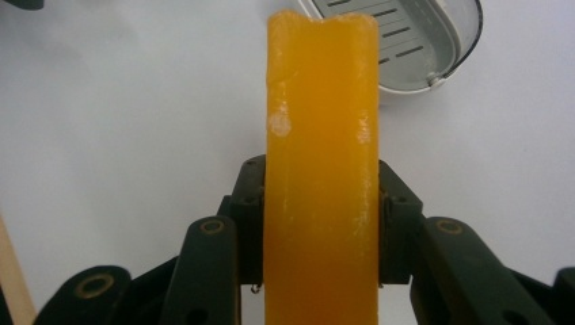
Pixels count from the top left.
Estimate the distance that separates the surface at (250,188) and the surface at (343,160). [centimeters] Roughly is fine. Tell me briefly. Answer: About 3 centimetres.
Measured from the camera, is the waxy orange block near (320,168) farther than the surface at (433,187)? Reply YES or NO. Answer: NO.
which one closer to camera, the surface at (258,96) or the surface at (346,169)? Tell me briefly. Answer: Closer: the surface at (346,169)
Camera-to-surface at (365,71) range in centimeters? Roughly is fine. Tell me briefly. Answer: Looks like 8 centimetres.
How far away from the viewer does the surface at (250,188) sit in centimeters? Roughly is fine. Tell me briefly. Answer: Estimated at 9 centimetres.
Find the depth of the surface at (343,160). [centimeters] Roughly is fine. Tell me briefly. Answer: Somewhere near 8 centimetres.
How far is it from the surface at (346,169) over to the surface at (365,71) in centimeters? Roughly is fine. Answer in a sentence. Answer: It comes to 3 centimetres.
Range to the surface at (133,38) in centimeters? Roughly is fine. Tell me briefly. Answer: About 23 centimetres.
